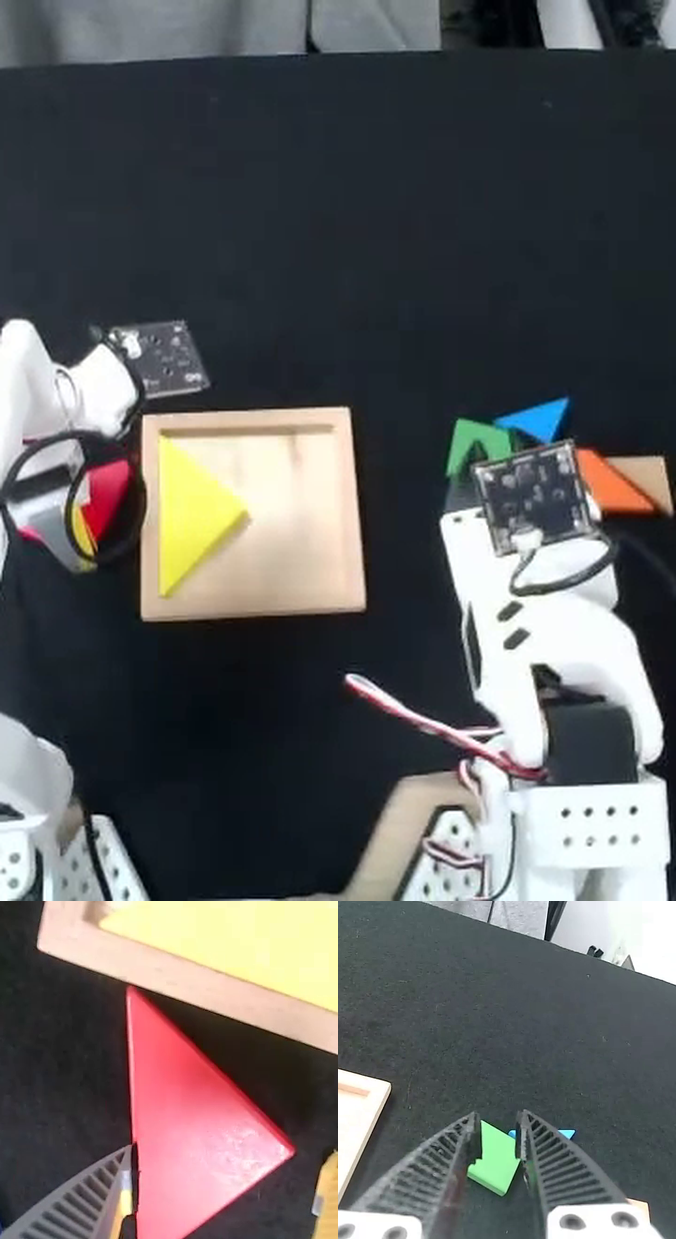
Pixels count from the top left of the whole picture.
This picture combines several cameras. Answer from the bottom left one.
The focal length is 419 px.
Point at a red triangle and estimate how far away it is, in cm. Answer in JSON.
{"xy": [189, 1133], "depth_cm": 12.2}
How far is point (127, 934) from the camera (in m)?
0.103
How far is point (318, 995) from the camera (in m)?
0.106
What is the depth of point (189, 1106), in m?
0.119
